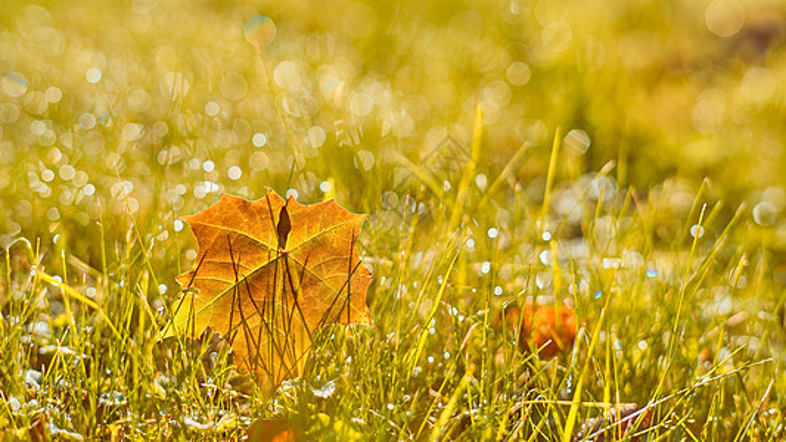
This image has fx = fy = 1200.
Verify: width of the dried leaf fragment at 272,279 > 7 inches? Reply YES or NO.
NO
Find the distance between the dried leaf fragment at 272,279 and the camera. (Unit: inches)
About 23.5 inches.
